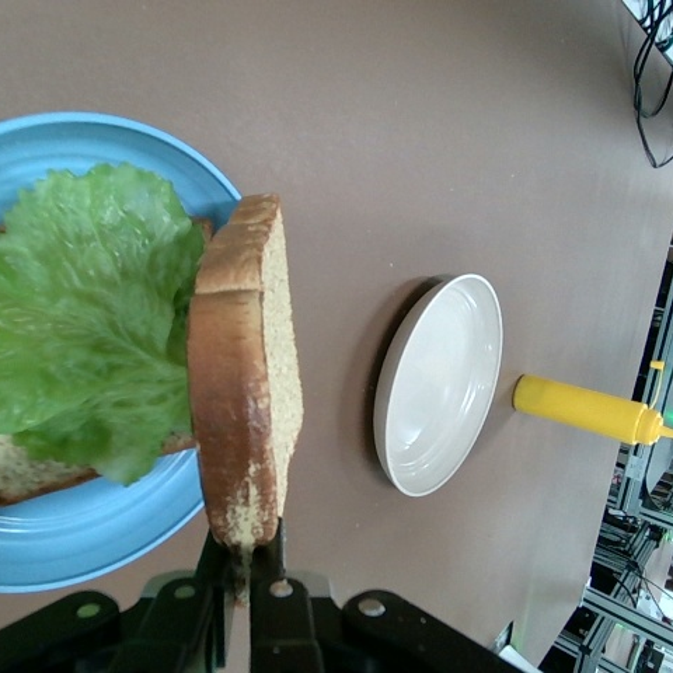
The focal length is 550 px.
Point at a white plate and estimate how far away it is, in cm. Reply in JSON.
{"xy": [445, 354], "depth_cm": 50.3}
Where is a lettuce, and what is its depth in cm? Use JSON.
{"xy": [60, 349], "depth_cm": 17.9}
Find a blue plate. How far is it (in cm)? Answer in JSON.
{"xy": [55, 540], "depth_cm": 24.6}
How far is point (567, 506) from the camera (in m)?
1.05
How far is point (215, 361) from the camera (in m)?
0.12
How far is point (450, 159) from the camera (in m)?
0.45
